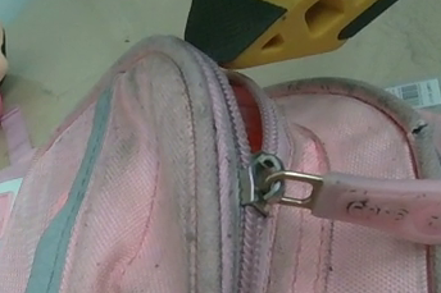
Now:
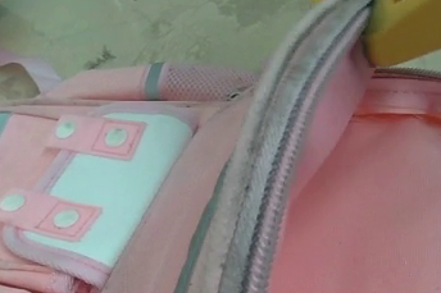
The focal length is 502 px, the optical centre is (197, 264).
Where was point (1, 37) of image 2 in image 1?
[15, 102]
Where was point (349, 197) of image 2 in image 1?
hidden
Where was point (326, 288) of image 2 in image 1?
hidden
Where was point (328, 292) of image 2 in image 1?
hidden
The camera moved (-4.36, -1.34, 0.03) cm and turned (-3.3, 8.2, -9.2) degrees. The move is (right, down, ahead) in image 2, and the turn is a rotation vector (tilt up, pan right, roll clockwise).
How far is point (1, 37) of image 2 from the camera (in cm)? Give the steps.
Match in image 1: (15, 102)
Lens distortion: small
With the camera's turn undone = (15, 102) rotated by (3.3, -8.2, 9.2) degrees = (-42, 22)
Disparity in x = -42 - 1 = -43 px
Pixels from centre = -42 - 197 = -239 px
Depth = (focal length × move right - pixels from centre × move ahead) / disparity = (502 × (-4.36) - (-239) × 0.03) / (-43) = (-2188.72 - (-7.17)) / (-43) = -2181.55 / (-43) = 50.7 cm
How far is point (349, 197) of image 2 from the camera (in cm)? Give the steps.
Match in image 1: hidden, so can't triangulate
Depth ≈ 18.2 cm
